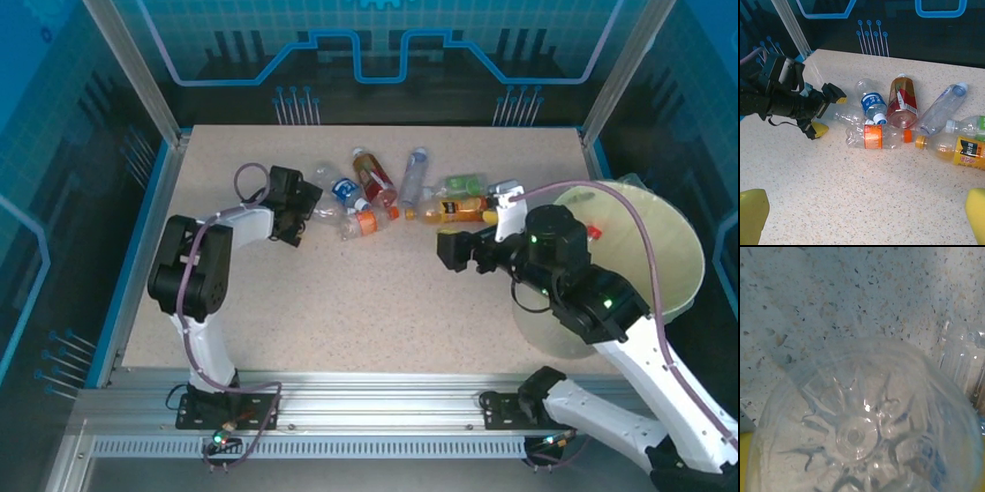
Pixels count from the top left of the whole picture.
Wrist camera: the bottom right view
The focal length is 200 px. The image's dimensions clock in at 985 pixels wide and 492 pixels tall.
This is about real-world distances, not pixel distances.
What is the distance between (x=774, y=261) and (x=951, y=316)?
0.445 feet

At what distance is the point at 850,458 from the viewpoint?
0.105m

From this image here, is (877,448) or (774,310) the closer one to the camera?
(774,310)

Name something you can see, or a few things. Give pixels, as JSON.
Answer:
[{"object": "clear bottle", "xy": [856, 436]}]

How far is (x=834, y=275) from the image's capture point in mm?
93

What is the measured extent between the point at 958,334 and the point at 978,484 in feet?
0.420

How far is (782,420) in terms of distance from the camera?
3.57 inches

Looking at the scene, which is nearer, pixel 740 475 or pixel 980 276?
pixel 740 475

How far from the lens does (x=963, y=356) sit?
0.191 metres

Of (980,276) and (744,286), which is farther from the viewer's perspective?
(980,276)

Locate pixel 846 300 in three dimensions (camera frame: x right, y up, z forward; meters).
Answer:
(-0.008, 0.035, 0.100)

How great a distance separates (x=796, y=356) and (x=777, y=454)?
0.153 feet

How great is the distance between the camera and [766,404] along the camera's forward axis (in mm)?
89

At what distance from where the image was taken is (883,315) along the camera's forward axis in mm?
118

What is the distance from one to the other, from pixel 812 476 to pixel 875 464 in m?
0.035

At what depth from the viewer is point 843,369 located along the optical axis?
4.09 inches

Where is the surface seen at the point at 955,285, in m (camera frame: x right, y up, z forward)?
(0.071, 0.064, 0.154)

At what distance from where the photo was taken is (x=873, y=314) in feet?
0.371
